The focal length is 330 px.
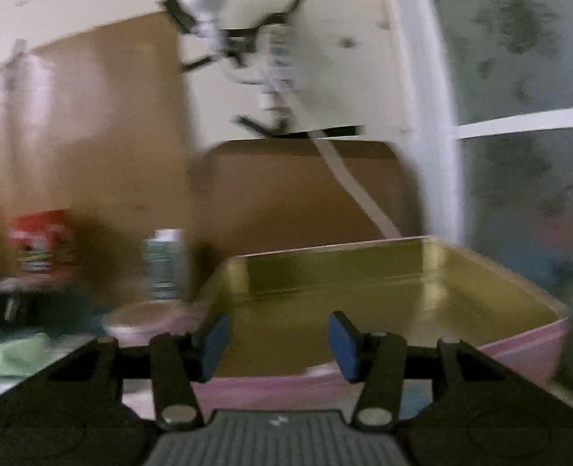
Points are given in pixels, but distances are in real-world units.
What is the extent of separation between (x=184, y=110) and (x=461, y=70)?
481mm

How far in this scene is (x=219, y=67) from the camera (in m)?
0.54

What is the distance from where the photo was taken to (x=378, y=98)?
0.57m

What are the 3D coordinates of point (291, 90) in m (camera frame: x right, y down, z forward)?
(0.010, -0.227, 0.494)

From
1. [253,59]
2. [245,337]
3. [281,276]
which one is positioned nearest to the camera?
[245,337]

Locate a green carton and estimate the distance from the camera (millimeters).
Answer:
(163, 262), 505 millimeters

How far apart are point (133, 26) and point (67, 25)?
0.561 ft

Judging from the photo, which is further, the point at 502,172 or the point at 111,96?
the point at 111,96

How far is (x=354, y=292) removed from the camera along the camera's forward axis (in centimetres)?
47.0

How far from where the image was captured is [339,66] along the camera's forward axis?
0.56 meters

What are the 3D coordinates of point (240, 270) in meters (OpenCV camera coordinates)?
(-0.065, 0.053, 0.470)

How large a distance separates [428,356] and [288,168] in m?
0.48

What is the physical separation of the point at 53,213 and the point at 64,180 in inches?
4.26

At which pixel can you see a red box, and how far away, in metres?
(44,240), 0.442 metres

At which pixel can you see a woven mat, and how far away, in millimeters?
[294, 191], 540 millimeters

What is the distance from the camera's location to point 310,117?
0.56m

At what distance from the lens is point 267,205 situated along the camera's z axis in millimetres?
545

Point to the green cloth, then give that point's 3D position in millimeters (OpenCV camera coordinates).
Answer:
(6,360), at (-292, 131, 234)

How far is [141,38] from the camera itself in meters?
0.50

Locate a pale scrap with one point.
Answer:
[321,372]

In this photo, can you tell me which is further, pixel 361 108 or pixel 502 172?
pixel 361 108

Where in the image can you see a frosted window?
(552, 169)

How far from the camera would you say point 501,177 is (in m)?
0.41
